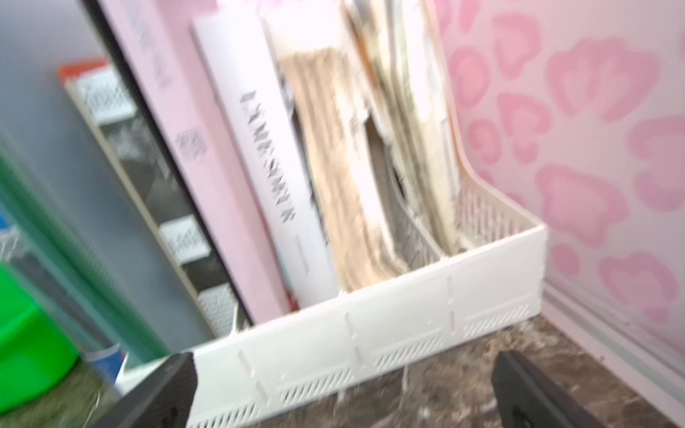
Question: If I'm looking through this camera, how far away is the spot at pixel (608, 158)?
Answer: I'd estimate 276 millimetres.

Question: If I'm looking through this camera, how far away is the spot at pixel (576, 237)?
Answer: I'd estimate 327 millimetres.

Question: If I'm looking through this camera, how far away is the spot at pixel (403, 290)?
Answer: I'd estimate 232 millimetres.

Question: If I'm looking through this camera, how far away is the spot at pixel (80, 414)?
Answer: I'd estimate 309 millimetres.

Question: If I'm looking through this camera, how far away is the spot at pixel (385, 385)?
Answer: I'd estimate 268 millimetres.

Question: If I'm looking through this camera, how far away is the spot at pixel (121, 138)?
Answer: I'd estimate 199 millimetres.

